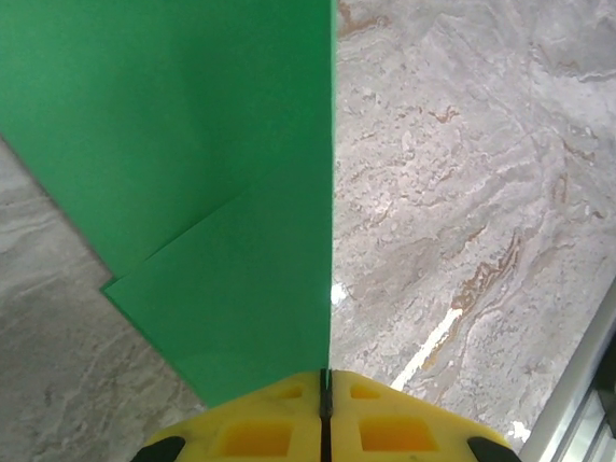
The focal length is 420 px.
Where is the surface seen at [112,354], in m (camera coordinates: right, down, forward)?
(-0.043, 0.027, 0.093)

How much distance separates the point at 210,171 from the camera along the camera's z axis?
0.10 meters

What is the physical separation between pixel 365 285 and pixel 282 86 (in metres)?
0.07

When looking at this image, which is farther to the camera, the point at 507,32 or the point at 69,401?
the point at 507,32

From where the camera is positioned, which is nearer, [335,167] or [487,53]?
[335,167]

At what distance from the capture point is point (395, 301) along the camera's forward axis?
141 millimetres

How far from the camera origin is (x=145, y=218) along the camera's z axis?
0.10 meters

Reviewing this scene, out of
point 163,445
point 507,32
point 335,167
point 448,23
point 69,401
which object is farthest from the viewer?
point 507,32

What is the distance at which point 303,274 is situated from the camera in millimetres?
110

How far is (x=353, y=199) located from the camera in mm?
130

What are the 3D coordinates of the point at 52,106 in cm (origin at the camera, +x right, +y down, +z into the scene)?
(-5.1, -2.5, 8.5)

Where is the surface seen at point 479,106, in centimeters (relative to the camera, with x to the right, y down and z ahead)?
(6.7, -4.9, 16.4)

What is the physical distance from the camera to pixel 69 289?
0.09 m

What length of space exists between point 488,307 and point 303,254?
0.10m

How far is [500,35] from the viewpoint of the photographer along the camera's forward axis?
170mm

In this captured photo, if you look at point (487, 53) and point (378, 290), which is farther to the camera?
point (487, 53)

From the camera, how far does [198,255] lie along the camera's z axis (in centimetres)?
10.1

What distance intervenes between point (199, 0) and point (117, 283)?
67 mm

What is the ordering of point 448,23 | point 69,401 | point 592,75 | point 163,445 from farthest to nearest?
point 592,75 > point 448,23 > point 69,401 > point 163,445

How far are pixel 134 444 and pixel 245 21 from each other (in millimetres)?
103

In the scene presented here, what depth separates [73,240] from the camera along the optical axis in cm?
8.9
